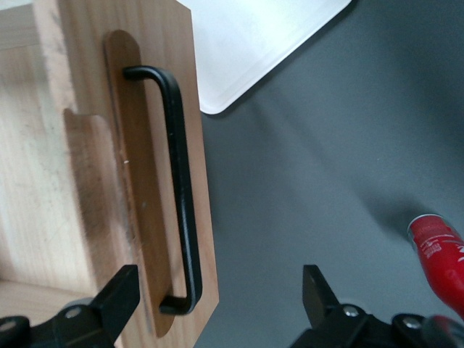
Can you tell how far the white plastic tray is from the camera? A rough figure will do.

390 mm

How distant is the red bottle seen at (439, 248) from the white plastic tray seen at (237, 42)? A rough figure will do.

352 mm

